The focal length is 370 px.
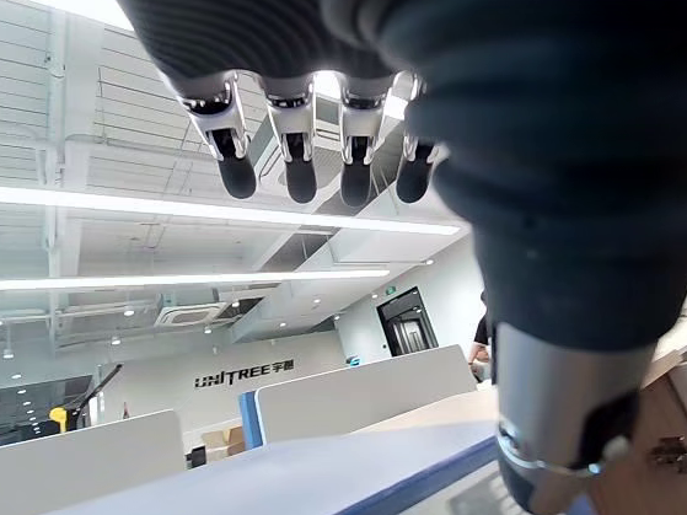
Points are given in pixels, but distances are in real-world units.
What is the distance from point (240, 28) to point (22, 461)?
3.468 ft

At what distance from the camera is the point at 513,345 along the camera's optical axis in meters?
0.060

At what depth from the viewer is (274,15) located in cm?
6.9

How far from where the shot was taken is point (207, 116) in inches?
5.02

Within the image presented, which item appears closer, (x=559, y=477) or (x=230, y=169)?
(x=559, y=477)

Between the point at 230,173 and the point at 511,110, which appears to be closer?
the point at 511,110

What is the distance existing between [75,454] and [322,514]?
0.975 m

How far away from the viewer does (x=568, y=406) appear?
0.059 meters

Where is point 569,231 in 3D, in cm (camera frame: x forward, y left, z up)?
(4.7, -2.8, 0.3)

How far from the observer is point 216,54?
3.23 inches

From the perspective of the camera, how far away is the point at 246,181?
0.182m

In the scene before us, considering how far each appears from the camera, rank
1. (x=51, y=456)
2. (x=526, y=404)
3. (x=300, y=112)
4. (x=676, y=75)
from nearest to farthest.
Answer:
(x=676, y=75)
(x=526, y=404)
(x=300, y=112)
(x=51, y=456)

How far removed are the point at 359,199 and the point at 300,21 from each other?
0.122m

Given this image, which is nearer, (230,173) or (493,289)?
(493,289)

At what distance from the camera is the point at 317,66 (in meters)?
0.082

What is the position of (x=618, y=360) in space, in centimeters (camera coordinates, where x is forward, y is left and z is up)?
(5.4, -4.0, -1.5)

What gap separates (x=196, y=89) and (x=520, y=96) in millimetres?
80

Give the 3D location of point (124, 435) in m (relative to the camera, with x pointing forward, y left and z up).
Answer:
(0.903, 0.536, -0.437)

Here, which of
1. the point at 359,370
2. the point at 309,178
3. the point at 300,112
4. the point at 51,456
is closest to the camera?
the point at 300,112

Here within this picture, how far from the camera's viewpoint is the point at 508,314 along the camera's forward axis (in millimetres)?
59

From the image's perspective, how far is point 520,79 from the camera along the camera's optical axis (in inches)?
1.76

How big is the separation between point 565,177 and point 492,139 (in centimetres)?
1.0

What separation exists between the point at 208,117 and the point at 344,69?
0.207ft
